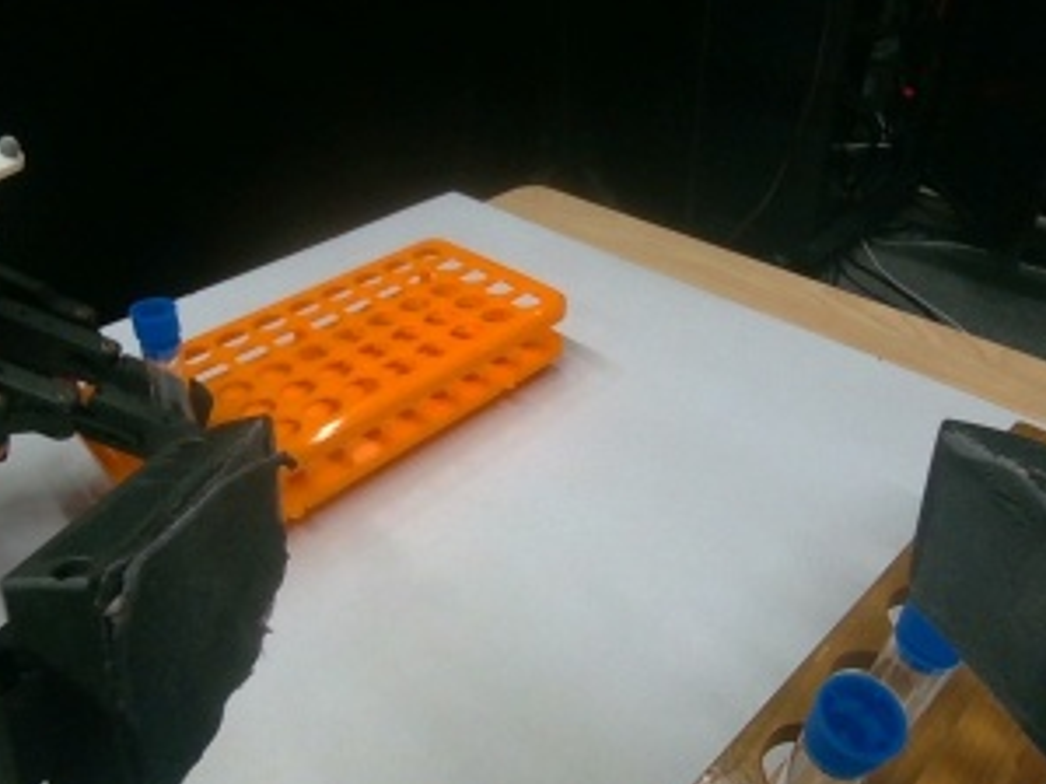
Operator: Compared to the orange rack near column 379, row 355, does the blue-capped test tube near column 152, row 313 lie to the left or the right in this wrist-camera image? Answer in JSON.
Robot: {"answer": "left"}
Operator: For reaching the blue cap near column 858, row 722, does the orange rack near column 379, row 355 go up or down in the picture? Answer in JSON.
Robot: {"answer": "down"}
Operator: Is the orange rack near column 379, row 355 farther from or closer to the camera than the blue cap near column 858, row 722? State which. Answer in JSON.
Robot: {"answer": "farther"}
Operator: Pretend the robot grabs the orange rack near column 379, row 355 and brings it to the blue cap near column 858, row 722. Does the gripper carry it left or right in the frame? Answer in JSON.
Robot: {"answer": "right"}
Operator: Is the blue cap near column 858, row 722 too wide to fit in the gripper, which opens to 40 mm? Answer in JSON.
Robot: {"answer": false}
